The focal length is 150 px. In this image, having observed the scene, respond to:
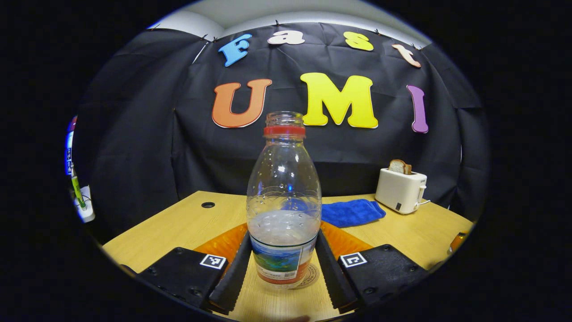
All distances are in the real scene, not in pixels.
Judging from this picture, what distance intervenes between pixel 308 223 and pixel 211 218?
1.250 feet

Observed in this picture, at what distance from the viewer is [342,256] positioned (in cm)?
6.5

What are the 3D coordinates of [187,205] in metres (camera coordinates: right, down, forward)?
(-0.361, 0.178, 0.404)

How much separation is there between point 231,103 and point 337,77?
0.509m

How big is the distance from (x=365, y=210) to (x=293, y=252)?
0.393 meters

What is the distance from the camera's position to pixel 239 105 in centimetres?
56.8

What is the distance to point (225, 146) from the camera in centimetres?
56.2

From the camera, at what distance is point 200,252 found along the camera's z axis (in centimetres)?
6.3

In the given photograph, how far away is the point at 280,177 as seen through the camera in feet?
0.295

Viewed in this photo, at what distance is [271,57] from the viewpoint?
55.0cm

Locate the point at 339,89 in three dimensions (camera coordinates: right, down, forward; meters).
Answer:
(0.234, -0.362, 0.508)

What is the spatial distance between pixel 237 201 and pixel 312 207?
0.472 m

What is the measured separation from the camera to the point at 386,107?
1.550 ft

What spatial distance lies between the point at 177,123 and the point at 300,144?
756 mm

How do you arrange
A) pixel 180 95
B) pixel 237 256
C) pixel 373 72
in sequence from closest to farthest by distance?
pixel 237 256 < pixel 373 72 < pixel 180 95

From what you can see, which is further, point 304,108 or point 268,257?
point 304,108

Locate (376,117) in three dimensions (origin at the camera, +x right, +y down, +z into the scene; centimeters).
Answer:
(39.8, -22.1, 49.6)

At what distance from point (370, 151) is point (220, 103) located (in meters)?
0.719

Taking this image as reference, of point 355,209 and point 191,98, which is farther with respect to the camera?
point 191,98

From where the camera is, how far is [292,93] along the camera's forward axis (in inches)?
21.44

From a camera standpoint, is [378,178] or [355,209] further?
[378,178]

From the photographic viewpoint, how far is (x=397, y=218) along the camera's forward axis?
0.325 metres

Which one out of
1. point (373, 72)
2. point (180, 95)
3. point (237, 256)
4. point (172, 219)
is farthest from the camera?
point (180, 95)
